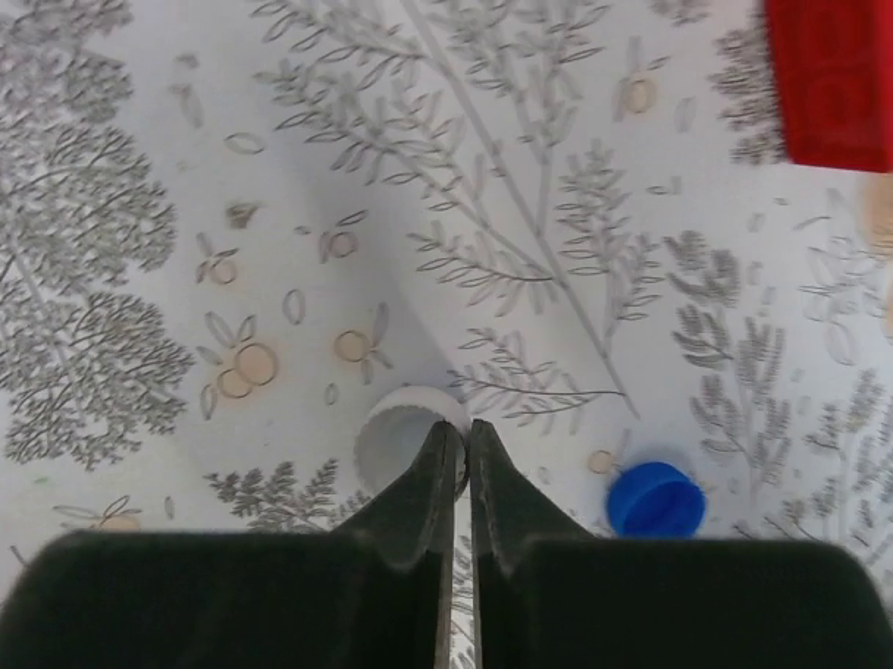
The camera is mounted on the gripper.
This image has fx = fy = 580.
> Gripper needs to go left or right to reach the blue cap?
right
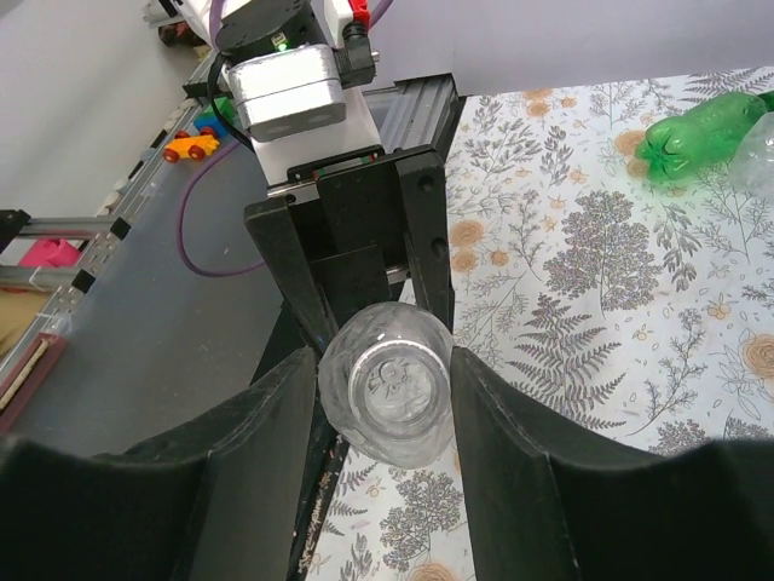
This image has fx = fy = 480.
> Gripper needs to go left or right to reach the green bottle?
right
